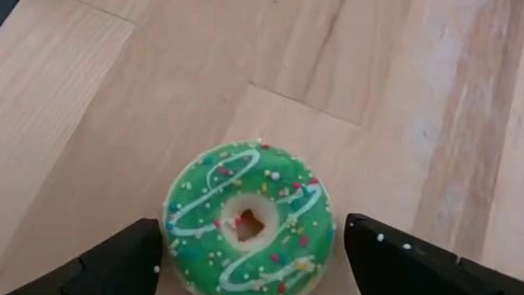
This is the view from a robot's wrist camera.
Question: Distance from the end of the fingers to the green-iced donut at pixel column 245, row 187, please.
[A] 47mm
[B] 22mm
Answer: B

